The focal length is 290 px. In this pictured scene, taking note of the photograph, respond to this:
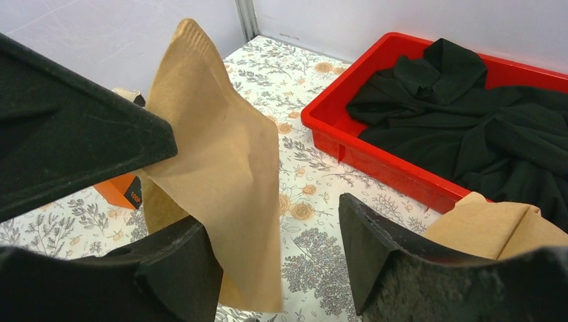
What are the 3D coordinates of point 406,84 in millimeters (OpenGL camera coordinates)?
(187, 125, -450)

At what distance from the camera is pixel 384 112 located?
47.8 centimetres

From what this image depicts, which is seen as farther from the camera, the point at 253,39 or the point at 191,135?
the point at 253,39

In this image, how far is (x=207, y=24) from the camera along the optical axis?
69.2cm

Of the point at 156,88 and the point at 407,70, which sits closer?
the point at 156,88

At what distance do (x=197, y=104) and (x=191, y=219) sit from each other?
44 millimetres

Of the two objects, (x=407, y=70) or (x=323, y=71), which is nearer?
(x=407, y=70)

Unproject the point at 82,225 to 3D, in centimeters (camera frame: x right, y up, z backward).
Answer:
(-32.4, -9.6, -45.6)

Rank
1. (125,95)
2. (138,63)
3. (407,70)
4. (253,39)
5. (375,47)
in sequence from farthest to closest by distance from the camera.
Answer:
(253,39), (138,63), (375,47), (407,70), (125,95)

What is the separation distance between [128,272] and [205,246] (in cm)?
5.1

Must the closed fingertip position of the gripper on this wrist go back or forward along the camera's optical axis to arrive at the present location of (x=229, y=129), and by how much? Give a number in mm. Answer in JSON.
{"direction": "back", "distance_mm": 26}

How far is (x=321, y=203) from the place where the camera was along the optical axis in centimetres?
43.0

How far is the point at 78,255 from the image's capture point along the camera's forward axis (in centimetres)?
42.4

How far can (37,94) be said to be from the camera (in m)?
0.074

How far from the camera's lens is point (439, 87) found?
468mm

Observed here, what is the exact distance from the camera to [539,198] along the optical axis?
320 mm

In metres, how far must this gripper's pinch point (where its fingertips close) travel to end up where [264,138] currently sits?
0.034

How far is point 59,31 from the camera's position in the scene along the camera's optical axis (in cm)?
48.6

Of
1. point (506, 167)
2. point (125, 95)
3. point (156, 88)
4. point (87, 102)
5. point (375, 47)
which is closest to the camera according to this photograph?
point (87, 102)

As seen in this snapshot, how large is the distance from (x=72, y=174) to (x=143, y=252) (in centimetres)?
3.3

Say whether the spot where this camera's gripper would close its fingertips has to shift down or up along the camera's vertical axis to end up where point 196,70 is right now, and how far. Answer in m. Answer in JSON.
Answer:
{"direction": "up", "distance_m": 0.054}

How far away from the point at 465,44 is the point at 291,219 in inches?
16.53

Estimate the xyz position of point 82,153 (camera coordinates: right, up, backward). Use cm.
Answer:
(-5.9, 0.3, -8.3)

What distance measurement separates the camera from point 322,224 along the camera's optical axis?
409 mm

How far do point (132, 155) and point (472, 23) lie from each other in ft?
1.832

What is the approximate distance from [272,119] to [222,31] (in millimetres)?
338

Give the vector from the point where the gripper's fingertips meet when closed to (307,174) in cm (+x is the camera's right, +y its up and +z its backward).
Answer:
(3.3, 0.2, -31.6)
